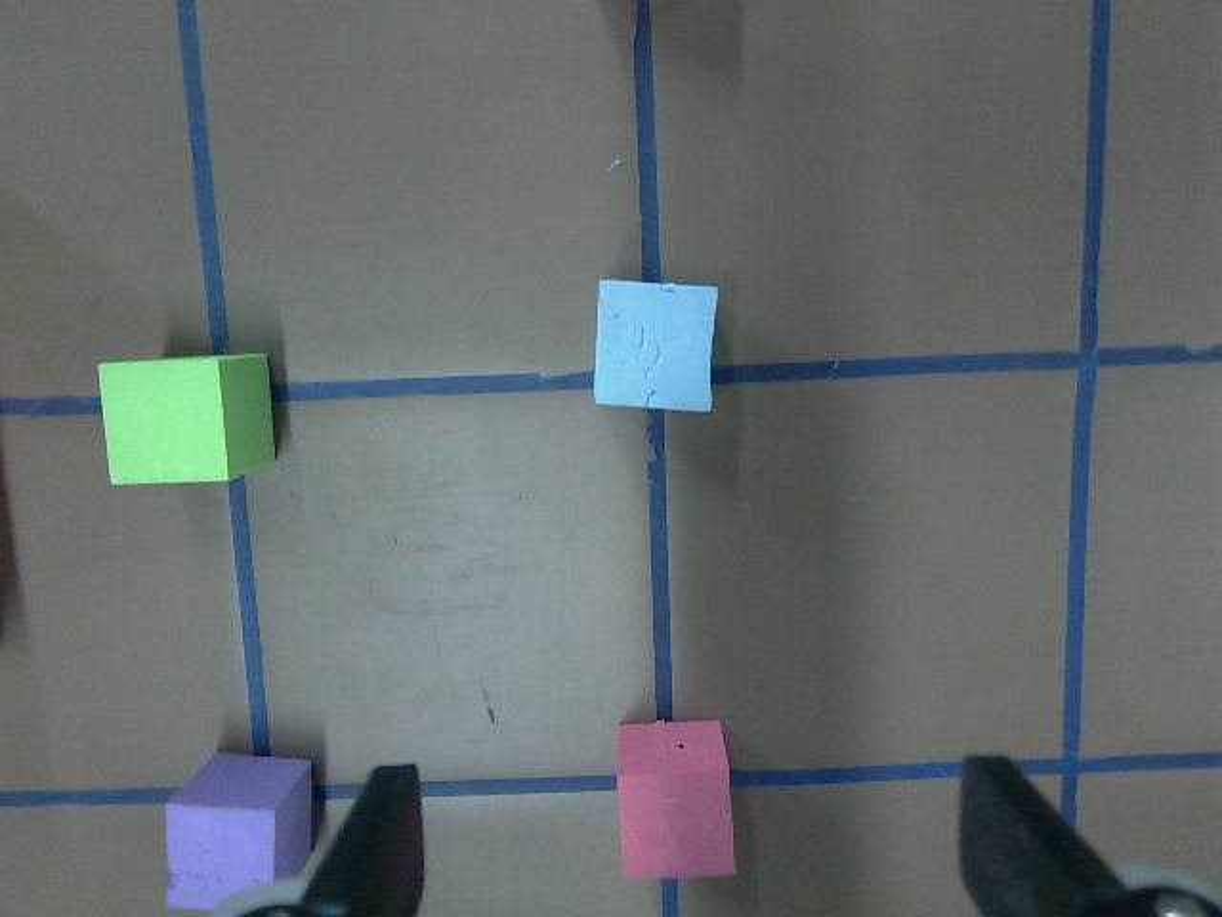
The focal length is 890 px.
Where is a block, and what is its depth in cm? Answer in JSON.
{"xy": [188, 419], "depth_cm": 44.9}
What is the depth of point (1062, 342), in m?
0.490
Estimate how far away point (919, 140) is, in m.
0.476
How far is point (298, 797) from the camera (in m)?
0.511
